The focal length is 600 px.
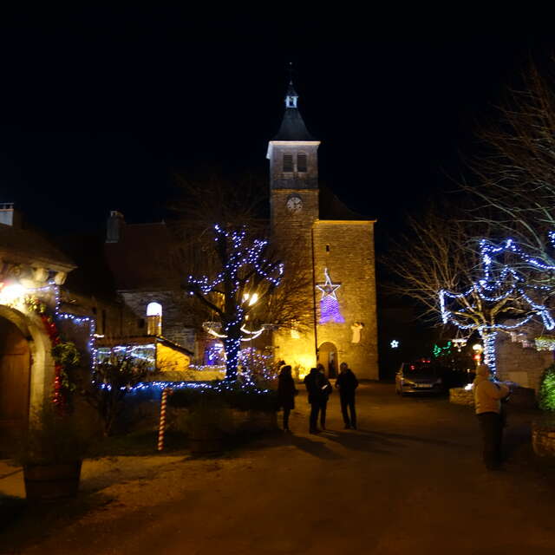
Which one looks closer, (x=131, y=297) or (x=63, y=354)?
(x=63, y=354)

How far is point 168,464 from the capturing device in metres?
11.3

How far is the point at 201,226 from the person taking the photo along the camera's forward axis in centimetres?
2444

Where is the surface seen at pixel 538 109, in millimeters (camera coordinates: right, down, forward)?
(4817, -3092, 11125)

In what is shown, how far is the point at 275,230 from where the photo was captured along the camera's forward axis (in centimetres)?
4162

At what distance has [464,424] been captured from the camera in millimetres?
15602

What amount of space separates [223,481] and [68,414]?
510 cm

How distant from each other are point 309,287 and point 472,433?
1039 inches

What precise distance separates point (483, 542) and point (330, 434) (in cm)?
816

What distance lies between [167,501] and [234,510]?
1.11 metres

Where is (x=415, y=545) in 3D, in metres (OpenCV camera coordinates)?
(1.41, 2.73, 6.15)

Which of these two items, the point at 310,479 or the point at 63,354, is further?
the point at 63,354

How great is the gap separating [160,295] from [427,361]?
55.6 ft

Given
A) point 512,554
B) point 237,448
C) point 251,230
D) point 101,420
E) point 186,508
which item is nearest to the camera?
point 512,554

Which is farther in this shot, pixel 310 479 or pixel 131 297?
pixel 131 297

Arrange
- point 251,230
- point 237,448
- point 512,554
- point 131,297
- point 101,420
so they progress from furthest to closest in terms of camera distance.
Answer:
point 131,297 > point 251,230 > point 101,420 > point 237,448 > point 512,554

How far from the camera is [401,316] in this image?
54.8m

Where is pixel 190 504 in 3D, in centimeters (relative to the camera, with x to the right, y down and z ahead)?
(-118, 306, 815)

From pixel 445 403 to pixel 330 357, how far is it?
19.6 meters

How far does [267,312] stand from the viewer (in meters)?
30.3

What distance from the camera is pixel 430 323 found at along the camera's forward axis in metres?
48.2

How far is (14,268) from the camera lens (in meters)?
12.0

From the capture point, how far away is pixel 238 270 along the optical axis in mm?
23750
